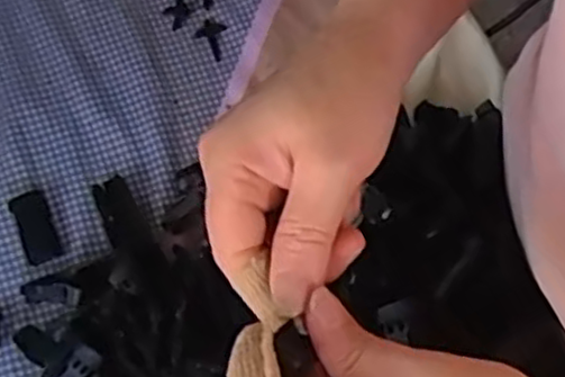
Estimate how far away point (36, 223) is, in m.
0.482
